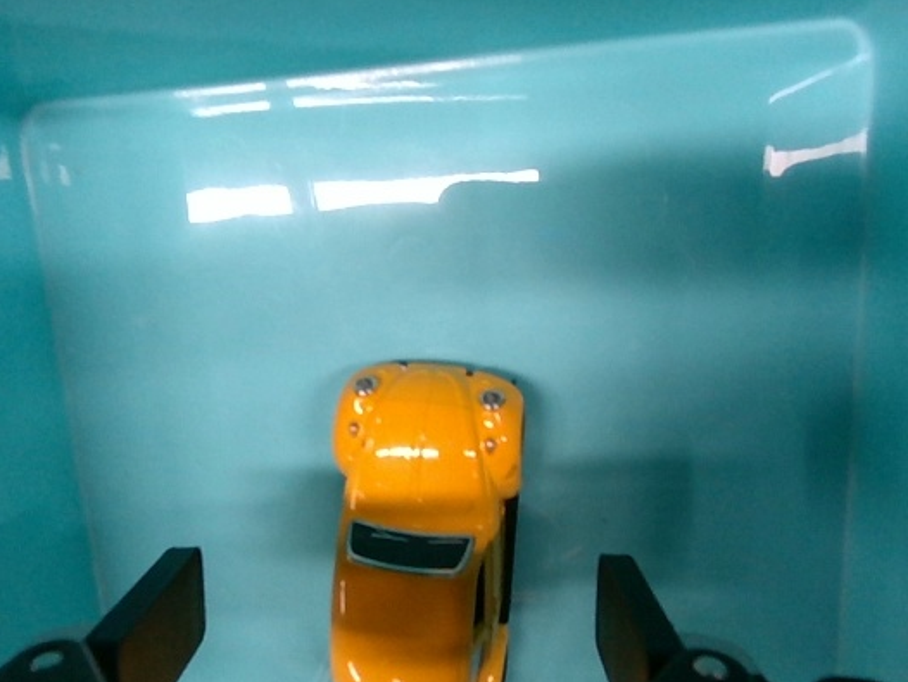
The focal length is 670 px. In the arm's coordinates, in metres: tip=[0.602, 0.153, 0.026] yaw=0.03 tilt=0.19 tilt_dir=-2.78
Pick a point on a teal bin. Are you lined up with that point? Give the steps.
Teal bin: pixel (681, 299)
Where the gripper would land: (401, 591)
Offset right in the picture: about 0.067 m
Offset up in the picture: about 0.069 m
Picture right, in the arm's axes = (cos(yaw), sin(yaw)) = (cos(0.03), sin(0.03)) = (1.000, 0.030)
Picture up, in the arm's axes = (-sin(yaw), cos(yaw)) = (-0.030, 1.000)
Move = offset right * picture right + offset up * picture up = 0.067 * (1.000, 0.030) + 0.069 * (-0.030, 1.000) = (0.065, 0.071) m
New position = tip + move = (0.602, 0.153) + (0.065, 0.071) = (0.667, 0.224) m
Length of the move = sqrt(0.065^2 + 0.071^2) = 0.096 m
Lined up (within 0.02 m)? 0.096 >= 0.02, so no
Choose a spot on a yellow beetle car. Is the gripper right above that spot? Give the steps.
Yellow beetle car: pixel (425, 565)
Where the gripper would land: (401, 591)
Offset right in the picture: about 0.007 m
Offset up in the picture: about 0.011 m
Picture right, in the arm's axes = (cos(yaw), sin(yaw)) = (cos(0.03), sin(0.03)) = (1.000, 0.030)
Picture up, in the arm's axes = (-sin(yaw), cos(yaw)) = (-0.030, 1.000)
Move = offset right * picture right + offset up * picture up = 0.007 * (1.000, 0.030) + 0.011 * (-0.030, 1.000) = (0.007, 0.011) m
New position = tip + move = (0.602, 0.153) + (0.007, 0.011) = (0.609, 0.164) m
Length of the move = sqrt(0.007^2 + 0.011^2) = 0.013 m
Lined up (within 0.02 m)? 0.013 < 0.02, so yes
